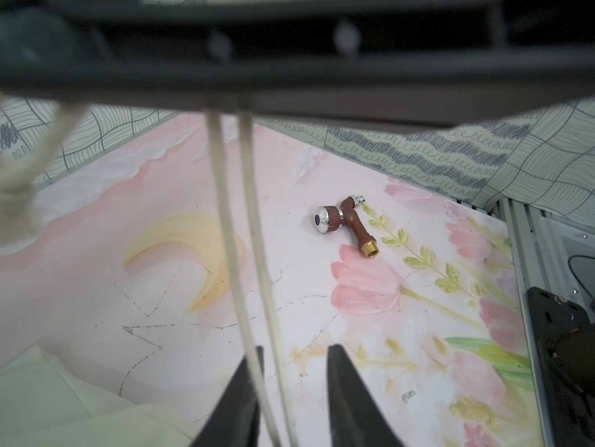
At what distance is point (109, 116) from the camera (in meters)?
0.469

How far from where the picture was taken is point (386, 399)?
0.269 metres

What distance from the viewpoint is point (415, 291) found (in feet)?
1.166

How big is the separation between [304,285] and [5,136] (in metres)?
0.467

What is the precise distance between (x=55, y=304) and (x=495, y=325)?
545 mm

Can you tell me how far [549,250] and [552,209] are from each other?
4.60 inches

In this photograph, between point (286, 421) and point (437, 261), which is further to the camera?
point (437, 261)

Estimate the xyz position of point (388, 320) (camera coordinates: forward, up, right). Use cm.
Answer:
(32.4, -11.5, 11.7)

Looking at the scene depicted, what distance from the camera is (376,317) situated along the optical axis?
32.5 centimetres

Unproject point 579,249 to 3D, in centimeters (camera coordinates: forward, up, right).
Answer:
(44.7, -4.3, 49.9)

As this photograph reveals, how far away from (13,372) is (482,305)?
1.794 feet

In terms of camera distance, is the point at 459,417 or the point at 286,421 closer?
the point at 286,421

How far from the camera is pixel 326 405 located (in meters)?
0.067

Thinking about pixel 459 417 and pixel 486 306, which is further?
pixel 486 306

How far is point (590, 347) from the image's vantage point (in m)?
0.266

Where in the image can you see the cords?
(230, 231)

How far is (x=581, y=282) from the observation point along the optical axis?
40.0 cm

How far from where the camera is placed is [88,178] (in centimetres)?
41.2
